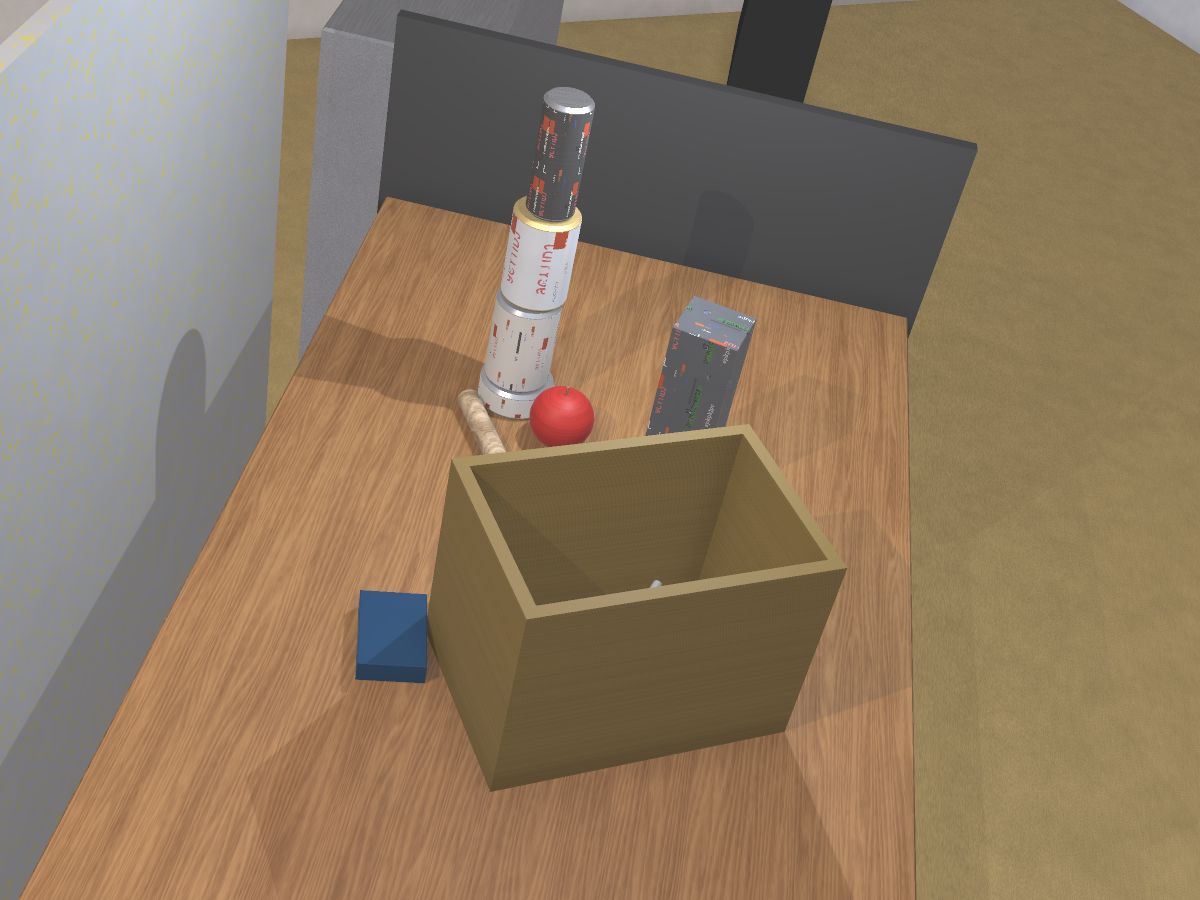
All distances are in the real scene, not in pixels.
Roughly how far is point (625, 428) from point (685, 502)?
0.315 m

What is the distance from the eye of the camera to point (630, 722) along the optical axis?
139.9 centimetres

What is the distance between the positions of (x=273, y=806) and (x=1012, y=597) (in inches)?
67.03

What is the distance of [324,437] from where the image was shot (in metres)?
1.718

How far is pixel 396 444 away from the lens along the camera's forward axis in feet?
5.676

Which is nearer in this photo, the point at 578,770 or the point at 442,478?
the point at 578,770

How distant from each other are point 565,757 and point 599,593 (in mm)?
216

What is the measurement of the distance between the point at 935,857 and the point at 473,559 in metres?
1.175

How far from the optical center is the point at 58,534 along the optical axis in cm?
159.4

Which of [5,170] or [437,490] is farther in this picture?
[437,490]

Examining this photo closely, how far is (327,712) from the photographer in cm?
142.5

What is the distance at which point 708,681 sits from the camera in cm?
140.2

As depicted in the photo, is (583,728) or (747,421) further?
(747,421)

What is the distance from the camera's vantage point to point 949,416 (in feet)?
10.189

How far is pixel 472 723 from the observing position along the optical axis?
1414 mm

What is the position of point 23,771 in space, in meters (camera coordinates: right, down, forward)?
(-0.610, 0.340, 1.658)

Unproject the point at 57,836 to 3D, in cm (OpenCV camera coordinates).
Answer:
(-44.2, 31.5, 127.7)
